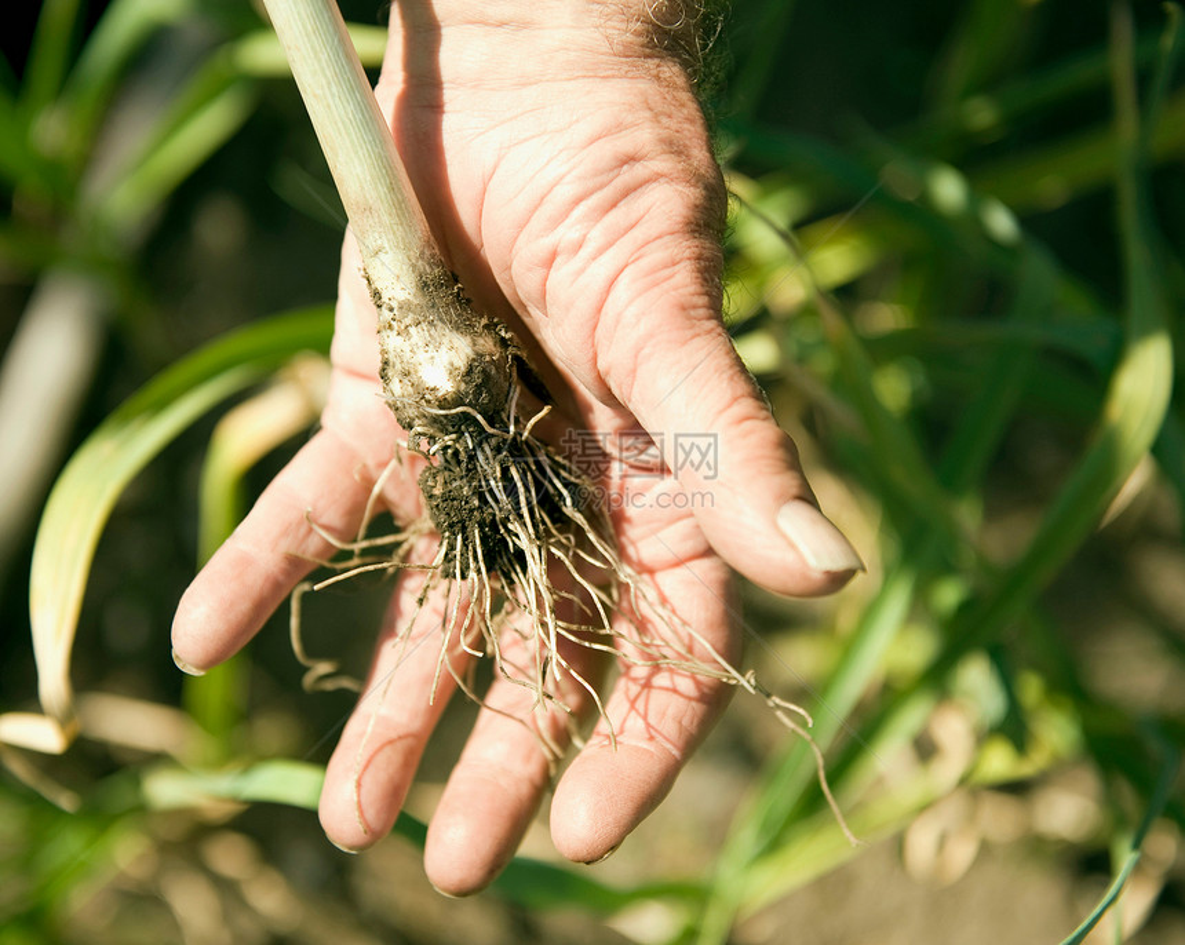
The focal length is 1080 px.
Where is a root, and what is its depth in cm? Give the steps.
Location: (524, 587)
Endpoints: (375, 492), (854, 839)
Size in pixels = sqrt((854 - 375)^2 + (839 - 492)^2) = 591 px
True size ≈ 12.5 cm
Depth = focal length * true size / size in pixels = 1080 * 12.5 / 591 = 22.8 cm
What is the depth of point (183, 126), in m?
0.337
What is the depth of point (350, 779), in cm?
21.3
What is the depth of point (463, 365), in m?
0.218
